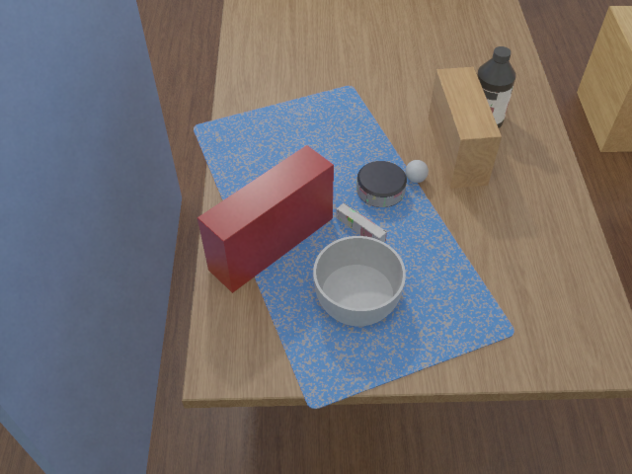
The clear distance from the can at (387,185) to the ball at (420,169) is 0.7 centimeters.
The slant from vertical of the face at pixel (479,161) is 0°.
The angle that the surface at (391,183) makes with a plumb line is 90°.
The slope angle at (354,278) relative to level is 0°.
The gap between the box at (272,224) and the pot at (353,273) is 6.8 centimeters.
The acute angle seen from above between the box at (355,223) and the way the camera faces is 47°.
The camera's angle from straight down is 38°.
